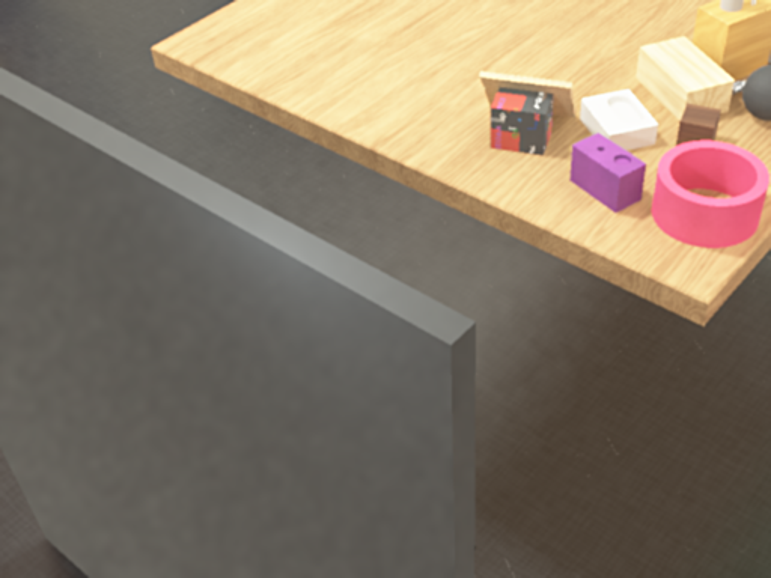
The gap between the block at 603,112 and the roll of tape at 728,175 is 6.7 centimeters.
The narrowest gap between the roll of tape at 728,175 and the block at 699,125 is 4.5 centimeters.
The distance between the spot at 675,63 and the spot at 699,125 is 10.6 centimeters.
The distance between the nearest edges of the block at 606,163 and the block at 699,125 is 8.3 centimeters.
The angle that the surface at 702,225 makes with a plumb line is 0°.
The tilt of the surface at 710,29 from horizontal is 90°.
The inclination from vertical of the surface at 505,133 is 0°.
